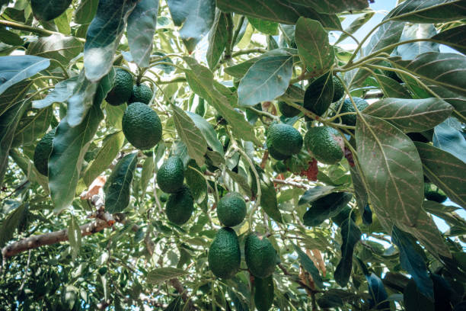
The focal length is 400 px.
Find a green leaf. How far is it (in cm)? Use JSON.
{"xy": [390, 169], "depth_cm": 57.3}
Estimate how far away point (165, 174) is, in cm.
78.6
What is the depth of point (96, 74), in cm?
49.5
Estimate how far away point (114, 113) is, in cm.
86.5
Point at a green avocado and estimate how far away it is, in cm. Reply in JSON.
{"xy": [225, 254], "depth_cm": 75.5}
